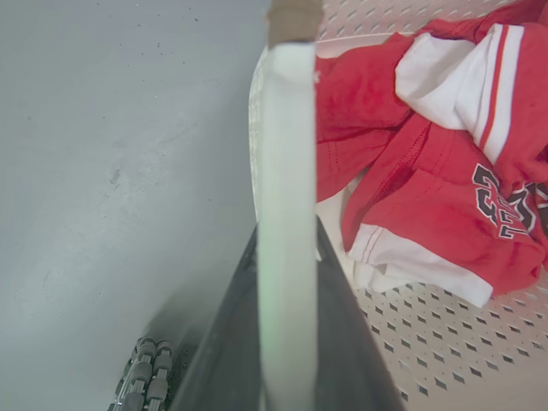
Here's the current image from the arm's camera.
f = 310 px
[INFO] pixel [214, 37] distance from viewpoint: 400 millimeters
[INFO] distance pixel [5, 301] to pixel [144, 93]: 331 millimeters
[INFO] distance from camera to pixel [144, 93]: 405 millimeters
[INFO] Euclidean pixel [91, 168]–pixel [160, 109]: 117 millimeters
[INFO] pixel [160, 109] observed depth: 409 millimeters
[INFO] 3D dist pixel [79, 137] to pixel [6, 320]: 268 millimeters
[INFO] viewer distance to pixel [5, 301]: 426 millimeters
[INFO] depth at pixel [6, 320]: 431 millimeters
